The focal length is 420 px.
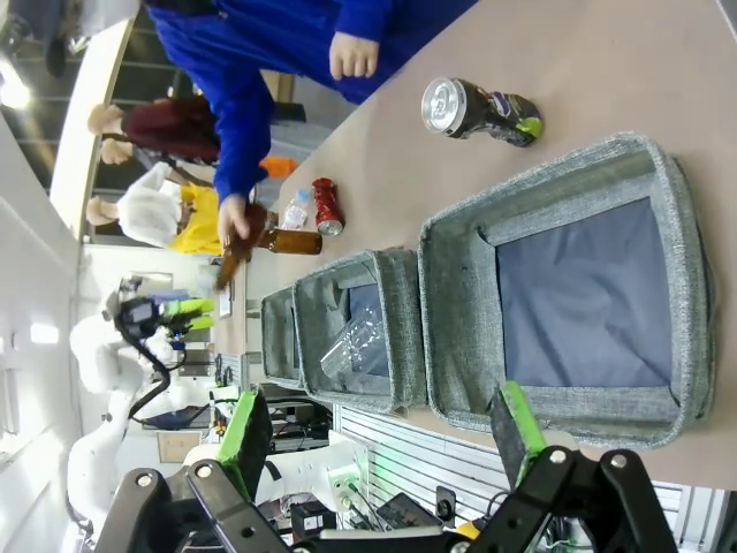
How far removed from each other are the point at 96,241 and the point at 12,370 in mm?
2972

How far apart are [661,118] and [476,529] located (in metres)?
0.65

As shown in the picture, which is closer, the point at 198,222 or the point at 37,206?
the point at 198,222

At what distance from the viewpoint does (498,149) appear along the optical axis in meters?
0.47

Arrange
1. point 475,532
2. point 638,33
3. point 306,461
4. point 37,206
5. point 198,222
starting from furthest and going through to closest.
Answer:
point 37,206, point 198,222, point 306,461, point 475,532, point 638,33

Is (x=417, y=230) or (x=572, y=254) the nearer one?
(x=572, y=254)

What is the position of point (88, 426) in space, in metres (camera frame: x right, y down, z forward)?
(-3.591, 1.803, 4.256)

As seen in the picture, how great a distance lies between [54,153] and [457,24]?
5.21 metres

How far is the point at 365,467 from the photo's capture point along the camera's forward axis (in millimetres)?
998

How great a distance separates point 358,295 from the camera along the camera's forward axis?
0.75 m

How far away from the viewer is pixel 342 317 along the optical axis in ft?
2.58

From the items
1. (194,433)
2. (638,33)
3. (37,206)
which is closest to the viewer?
(638,33)

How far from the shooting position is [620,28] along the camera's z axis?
0.997 feet

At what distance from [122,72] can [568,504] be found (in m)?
5.70

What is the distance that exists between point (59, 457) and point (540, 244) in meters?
4.70

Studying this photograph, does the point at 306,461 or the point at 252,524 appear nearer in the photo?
the point at 252,524

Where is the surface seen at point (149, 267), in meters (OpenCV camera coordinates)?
(-3.100, -0.249, 5.310)

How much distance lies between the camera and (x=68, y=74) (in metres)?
3.56

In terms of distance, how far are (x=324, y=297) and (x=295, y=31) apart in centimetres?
50.5

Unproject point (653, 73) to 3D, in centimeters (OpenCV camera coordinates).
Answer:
(26.0, -19.4, 28.2)

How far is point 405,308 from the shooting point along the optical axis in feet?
1.75

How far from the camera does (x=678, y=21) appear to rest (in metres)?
0.24

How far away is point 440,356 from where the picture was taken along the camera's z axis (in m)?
0.45
